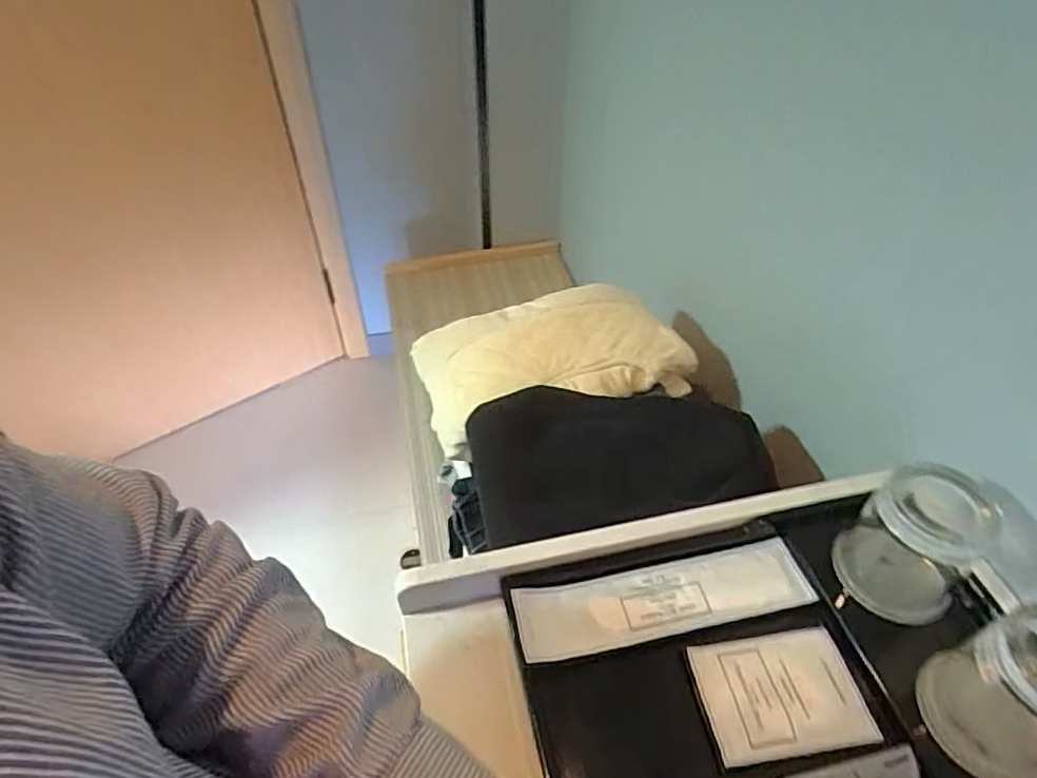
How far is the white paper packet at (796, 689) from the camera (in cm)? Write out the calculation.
Edge pixels: (704, 711), (857, 686)
True size ≈ 10.2 cm
Apparent size = √((857 - 704)² + (711 - 686)²) = 155 px
Focal length ≈ 630 px
Depth = focal length · true size / apparent size = 630 · 10.2 / 155 = 41.5 cm
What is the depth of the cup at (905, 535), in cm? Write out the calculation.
Edge pixels: (966, 474), (865, 609)
True size ≈ 11.5 cm
Apparent size = √((966 - 865)² + (609 - 474)²) = 169 px
Depth = focal length · true size / apparent size = 630 · 11.5 / 169 = 42.9 cm
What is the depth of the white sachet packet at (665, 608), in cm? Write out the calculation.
Edge pixels: (517, 631), (803, 574)
True size ≈ 21.4 cm
Apparent size = √((803 - 517)² + (631 - 574)²) = 292 px
Depth = focal length · true size / apparent size = 630 · 21.4 / 292 = 46.2 cm
